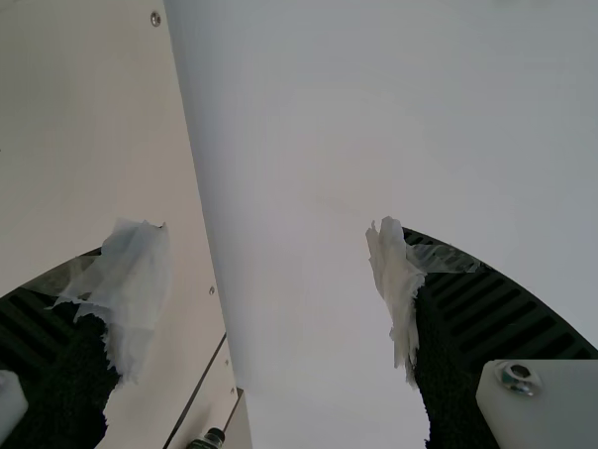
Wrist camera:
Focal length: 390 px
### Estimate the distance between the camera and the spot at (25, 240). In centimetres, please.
30.6 centimetres

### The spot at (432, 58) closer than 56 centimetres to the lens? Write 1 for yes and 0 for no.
1

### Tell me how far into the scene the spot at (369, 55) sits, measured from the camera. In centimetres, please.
41.0 centimetres

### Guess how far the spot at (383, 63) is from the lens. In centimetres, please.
41.2 centimetres

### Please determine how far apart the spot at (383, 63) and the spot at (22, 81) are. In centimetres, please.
32.9 centimetres

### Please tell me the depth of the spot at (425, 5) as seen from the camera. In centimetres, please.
36.9 centimetres

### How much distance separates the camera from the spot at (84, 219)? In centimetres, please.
35.9 centimetres

